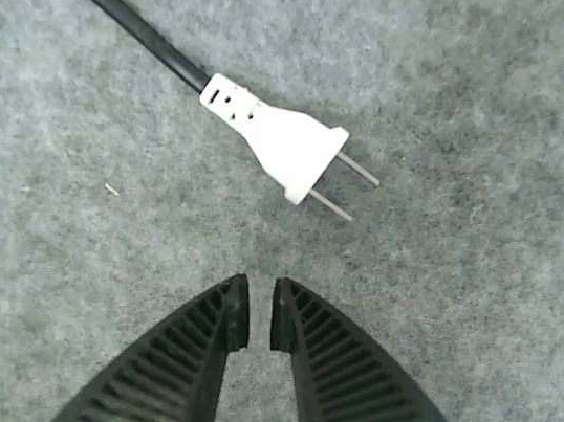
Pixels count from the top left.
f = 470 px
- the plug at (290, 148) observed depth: 12.6 centimeters
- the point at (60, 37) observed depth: 12.9 centimeters
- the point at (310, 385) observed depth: 9.2 centimeters
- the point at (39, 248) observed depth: 13.5 centimeters
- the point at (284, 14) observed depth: 13.3 centimeters
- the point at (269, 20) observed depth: 13.3 centimeters
